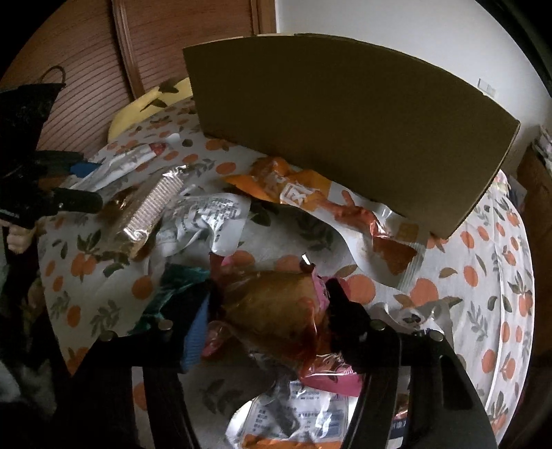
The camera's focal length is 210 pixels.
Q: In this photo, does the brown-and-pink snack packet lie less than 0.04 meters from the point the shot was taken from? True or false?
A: False.
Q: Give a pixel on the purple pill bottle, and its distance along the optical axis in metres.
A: Not in this picture.
